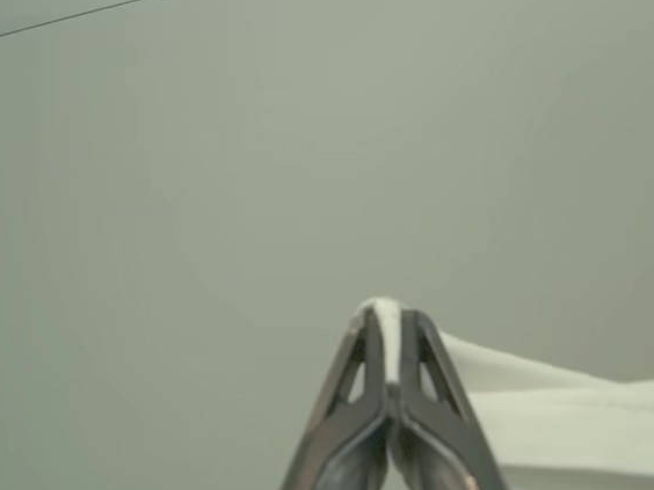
How far into the scene is the point at (309, 279), counting from the camera? Answer in millimetres.

approximately 460 millimeters

In the actual world, the point at (115, 430) is how far from the point at (210, 206)? Answer in millimetres.

approximately 185 millimeters

the depth at the point at (62, 444)? Answer in millimetres.

approximately 454 millimeters

